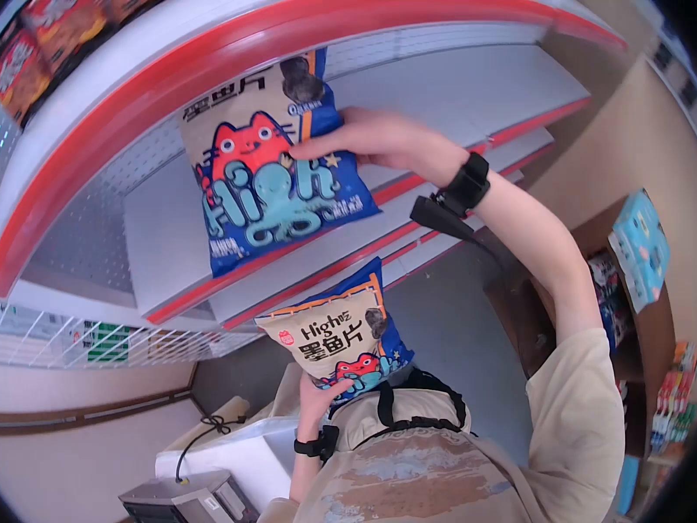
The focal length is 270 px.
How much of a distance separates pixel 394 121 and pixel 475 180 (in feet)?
0.306

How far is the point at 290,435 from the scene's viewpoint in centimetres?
51.8

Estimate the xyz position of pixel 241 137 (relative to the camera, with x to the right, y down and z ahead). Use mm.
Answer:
(-97, -114, 215)

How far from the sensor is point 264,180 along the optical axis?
238mm

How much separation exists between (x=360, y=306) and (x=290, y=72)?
12.72 inches

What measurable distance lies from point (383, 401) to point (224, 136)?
53.2 cm

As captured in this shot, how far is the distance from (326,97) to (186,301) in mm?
353

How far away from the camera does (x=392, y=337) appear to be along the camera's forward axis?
459mm

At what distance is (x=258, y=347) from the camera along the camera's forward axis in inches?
56.81

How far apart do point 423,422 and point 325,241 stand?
1.547 ft

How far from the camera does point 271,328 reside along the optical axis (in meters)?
0.388

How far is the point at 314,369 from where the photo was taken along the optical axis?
0.409 metres

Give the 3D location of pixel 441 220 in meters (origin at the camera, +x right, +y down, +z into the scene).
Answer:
(0.100, -0.043, 0.275)

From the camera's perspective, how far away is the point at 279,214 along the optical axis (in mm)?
253

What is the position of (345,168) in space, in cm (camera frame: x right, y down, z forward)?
(-0.3, -9.4, 26.2)

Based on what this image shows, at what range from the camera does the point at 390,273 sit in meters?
1.351

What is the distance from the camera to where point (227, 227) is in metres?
0.251

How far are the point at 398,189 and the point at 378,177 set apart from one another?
0.145 ft
